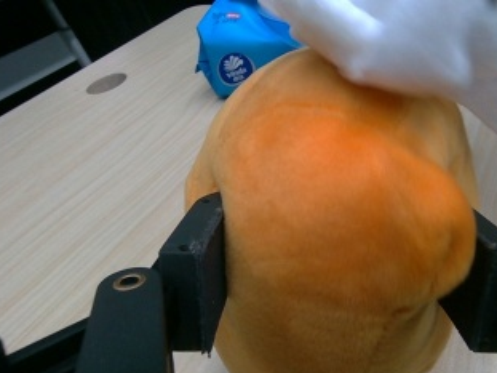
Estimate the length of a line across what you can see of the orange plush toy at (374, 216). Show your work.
True size ≈ 5.2 cm
Opposite edges: (224, 216), (472, 216)
Size in the image = 472 - 224 = 248 px
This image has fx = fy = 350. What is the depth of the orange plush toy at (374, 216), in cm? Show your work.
Distance = focal length * true size / size in the image = 350 * 5.2 / 248 = 7.3 cm
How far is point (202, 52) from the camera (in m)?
0.309
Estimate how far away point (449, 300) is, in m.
0.086
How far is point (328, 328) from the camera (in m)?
0.070
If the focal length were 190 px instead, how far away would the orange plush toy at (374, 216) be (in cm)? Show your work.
Distance = focal length * true size / size in the image = 190 * 5.2 / 248 = 4.0 cm
